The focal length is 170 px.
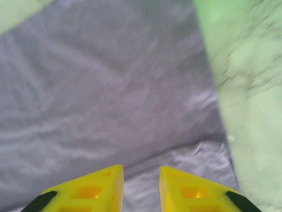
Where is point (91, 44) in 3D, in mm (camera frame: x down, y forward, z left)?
(-62, 173, 49)

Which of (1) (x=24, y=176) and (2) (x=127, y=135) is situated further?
(1) (x=24, y=176)

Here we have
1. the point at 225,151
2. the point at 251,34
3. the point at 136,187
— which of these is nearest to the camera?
the point at 251,34

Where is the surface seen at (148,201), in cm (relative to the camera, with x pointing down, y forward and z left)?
(11.2, 20.7, -0.9)

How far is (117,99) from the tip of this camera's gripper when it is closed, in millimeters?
103

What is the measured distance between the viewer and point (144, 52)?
0.169 meters

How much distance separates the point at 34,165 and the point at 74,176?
5.1cm

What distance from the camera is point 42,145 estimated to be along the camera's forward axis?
0.671 ft

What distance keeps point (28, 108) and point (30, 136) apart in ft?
0.114

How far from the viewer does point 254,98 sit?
16.9 cm

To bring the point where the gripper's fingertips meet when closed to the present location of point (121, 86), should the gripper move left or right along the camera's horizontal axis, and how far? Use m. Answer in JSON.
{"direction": "left", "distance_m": 0.020}

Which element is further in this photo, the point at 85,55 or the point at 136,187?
the point at 136,187

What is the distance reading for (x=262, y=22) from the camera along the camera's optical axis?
0.504 feet

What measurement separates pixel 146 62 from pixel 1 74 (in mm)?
160

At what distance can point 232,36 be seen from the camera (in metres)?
0.159

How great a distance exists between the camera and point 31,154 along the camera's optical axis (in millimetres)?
209

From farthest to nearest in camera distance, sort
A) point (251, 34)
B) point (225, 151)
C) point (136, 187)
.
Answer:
point (136, 187) → point (225, 151) → point (251, 34)

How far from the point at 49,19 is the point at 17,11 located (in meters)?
0.034

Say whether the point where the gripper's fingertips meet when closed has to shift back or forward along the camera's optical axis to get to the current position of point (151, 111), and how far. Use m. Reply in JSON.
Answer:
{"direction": "forward", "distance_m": 0.089}

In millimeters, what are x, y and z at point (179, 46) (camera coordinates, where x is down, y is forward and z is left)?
(-58, 165, -36)

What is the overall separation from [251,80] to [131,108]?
0.394 feet

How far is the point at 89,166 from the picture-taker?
20.4cm

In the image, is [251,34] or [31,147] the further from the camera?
[31,147]

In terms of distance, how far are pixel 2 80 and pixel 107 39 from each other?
12.8cm

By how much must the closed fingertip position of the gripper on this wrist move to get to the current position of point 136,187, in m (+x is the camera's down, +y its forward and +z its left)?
(0.059, 0.111, 0.006)

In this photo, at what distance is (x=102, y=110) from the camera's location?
7.36 inches

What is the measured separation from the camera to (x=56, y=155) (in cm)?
20.5
